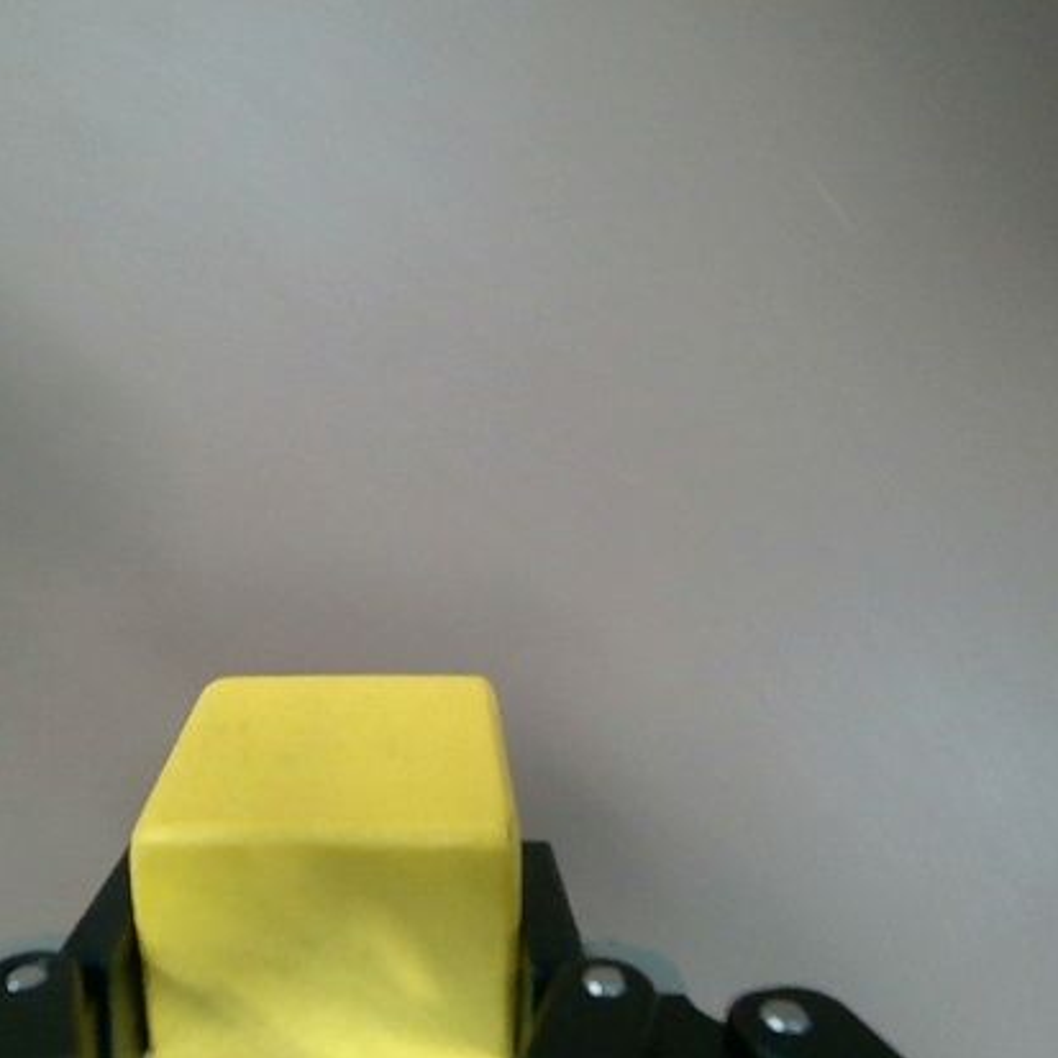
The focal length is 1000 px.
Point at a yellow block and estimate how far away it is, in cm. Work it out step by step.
Position in the image: (324, 836)
Endpoints: (137, 910), (519, 906)
Size in the image = √((519 − 137)² + (910 − 906)²) = 382 px
Actual size ≈ 4.9 cm
Depth = focal length × actual size ÷ size in the image = 1000 × 4.9 ÷ 382 = 12.8 cm
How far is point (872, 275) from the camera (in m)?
0.31
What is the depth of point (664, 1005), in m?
0.12
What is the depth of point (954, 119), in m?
0.31
